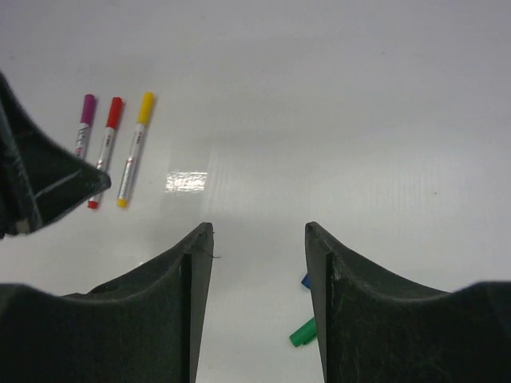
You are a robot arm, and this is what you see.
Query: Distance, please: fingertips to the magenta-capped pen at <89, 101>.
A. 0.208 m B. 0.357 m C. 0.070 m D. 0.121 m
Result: B
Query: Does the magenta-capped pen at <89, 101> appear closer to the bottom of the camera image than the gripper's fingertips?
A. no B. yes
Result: A
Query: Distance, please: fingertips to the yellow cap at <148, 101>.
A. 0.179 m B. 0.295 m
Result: B
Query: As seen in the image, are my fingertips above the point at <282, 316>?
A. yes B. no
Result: A
